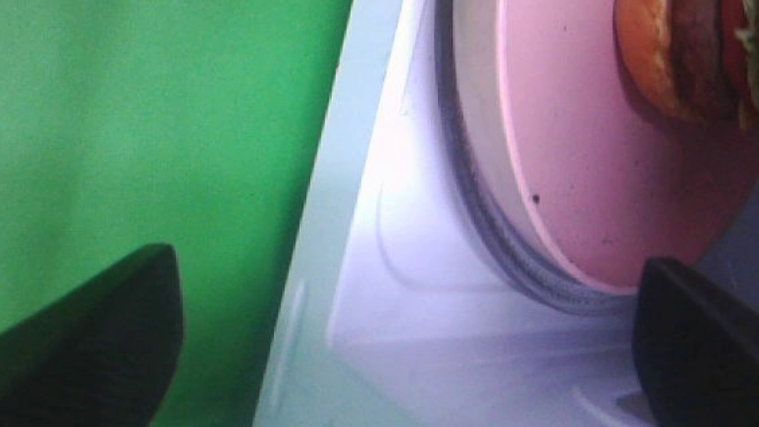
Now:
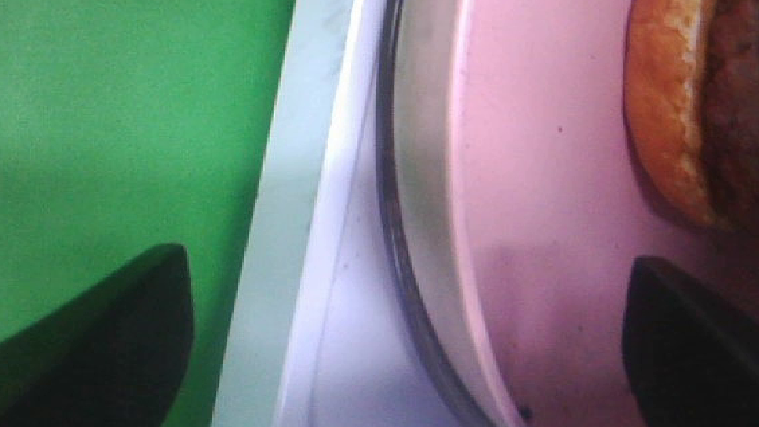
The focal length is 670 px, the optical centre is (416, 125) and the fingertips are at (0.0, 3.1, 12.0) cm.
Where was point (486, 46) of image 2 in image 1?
out of view
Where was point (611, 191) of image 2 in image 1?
[601, 84]
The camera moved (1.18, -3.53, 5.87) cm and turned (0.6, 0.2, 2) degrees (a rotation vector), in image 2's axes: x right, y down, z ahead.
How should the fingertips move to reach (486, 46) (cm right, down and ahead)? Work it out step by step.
Same point in image 1: out of view, so can't triangulate
Estimated depth ≈ 15.9 cm
Right of the camera = (x − centre x) × depth / focal length = (486 − 416) × 15.9 / 670 = 1.7 cm
Down from the camera = (y − centre y) × depth / focal length = (46 − 125) × 15.9 / 670 = -1.9 cm
From the fingertips = (right, down, depth) − fingertips = (1.7, -1.9, 15.9) − (0.0, 3.1, 12.0) = (1.7, -5.0, 3.9) cm
Would the fingertips close on that exact spot? no
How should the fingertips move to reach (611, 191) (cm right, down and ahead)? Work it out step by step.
Same point in image 1: (601, 84)
Lens distortion: small
Without the rotation = (601, 84) rotated by (-0.6, -0.2, -2) degrees = (597, 85)
Parallax in y = 85 − 191 = -106 px
Pixels from centre = 85 − 125 = -40 px
Depth = (focal length × move down − pixels from centre × move ahead) / parallax = (670 × (-3.53) − (-40) × 5.87) / (-106) = (-2365.1 − (-234.8)) / (-106) = -2130.3 / (-106) = 20.1 cm
Right of the camera = (x − centre x) × depth / focal length = (611 − 416) × 20.1 / 670 = 5.9 cm
Down from the camera = (y − centre y) × depth / focal length = (191 − 125) × 20.1 / 670 = 2.0 cm
From the fingertips = (right, down, depth) − fingertips = (5.9, 2.0, 20.1) − (0.0, 3.1, 12.0) = (5.9, -1.1, 8.1) cm
Would the fingertips close on that exact spot? no
